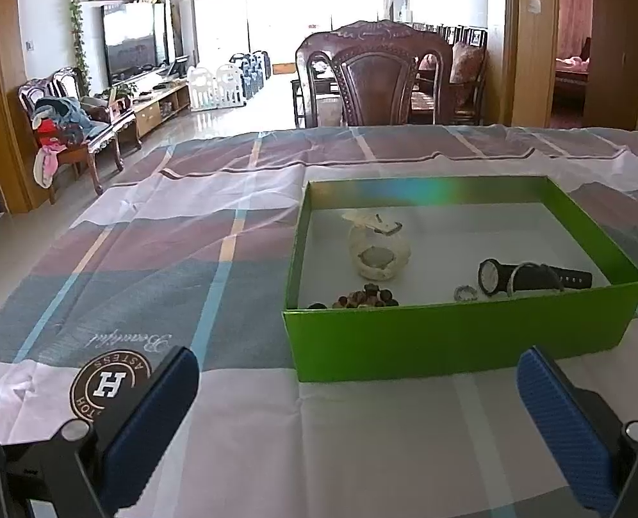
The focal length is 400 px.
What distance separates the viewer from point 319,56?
1005 mm

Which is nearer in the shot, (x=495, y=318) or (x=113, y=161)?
(x=495, y=318)

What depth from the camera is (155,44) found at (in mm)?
4315

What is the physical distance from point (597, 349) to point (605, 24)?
3.402m

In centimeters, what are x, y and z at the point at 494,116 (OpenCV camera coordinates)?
(110.2, -90.1, 221.0)

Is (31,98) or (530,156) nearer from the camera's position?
(530,156)

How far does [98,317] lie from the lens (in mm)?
356

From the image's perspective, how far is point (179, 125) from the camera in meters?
4.056

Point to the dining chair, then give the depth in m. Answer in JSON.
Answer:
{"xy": [375, 86], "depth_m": 1.022}

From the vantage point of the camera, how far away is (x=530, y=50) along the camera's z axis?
180.2 cm

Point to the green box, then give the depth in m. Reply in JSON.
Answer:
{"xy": [458, 335], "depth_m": 0.248}

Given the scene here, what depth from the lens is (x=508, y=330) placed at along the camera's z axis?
24.5 cm

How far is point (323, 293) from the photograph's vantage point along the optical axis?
1.194ft

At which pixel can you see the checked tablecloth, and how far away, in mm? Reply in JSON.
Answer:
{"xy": [356, 470], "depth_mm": 221}

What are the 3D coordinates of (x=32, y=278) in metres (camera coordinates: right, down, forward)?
(-0.383, 0.031, 0.422)

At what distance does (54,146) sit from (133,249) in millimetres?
2712

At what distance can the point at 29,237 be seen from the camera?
2.203m

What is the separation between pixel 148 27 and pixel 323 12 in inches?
96.93

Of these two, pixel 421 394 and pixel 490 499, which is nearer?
pixel 490 499

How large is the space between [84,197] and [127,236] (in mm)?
2722
